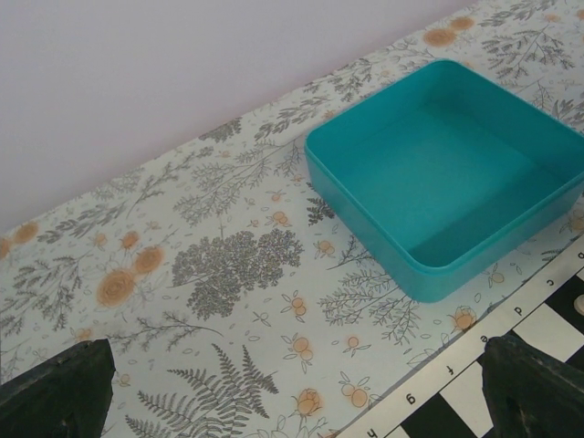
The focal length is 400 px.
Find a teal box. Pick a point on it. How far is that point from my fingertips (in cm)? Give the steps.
Where the fingertips would meet: at (295, 360), depth ~ 9.5 cm
Teal box: at (449, 169), depth ~ 39.2 cm
Forward = object depth - fingertip depth = 39.2 - 9.5 = 29.7 cm
Right of the fingertips ~ 15.8 cm
Down from the fingertips ~ -8.3 cm
Total distance = sqrt(forward**2 + right**2 + down**2) = sqrt(29.7**2 + 15.8**2 + (-8.3)**2) = 34.6 cm
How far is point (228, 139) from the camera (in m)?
0.48
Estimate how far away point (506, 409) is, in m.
0.08
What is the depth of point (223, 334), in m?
0.34
